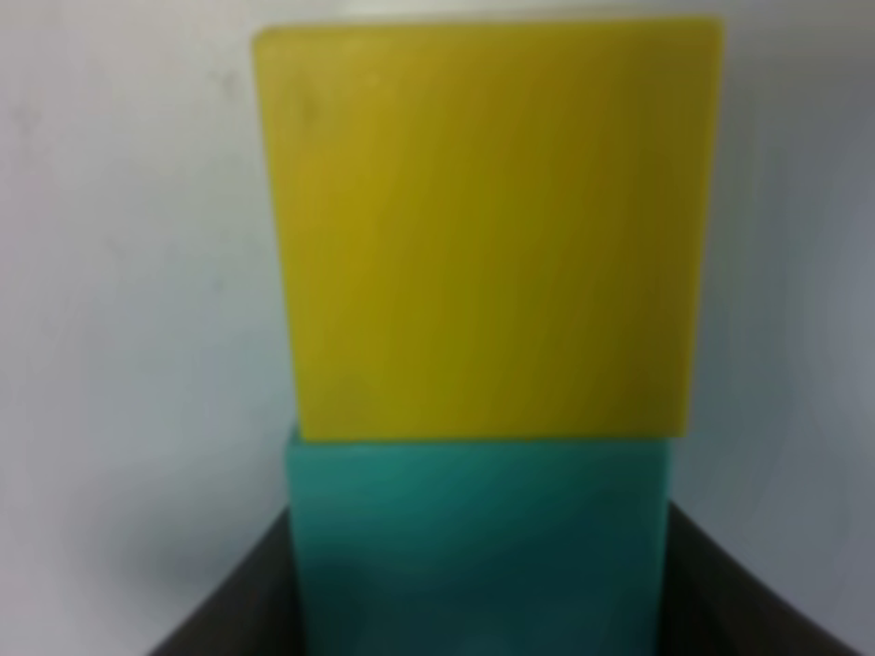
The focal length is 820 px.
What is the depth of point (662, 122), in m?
0.078
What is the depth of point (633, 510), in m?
0.094
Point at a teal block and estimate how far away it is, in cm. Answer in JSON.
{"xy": [451, 547], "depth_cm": 9.6}
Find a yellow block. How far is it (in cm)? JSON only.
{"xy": [490, 185], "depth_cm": 8.1}
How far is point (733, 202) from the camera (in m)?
0.117
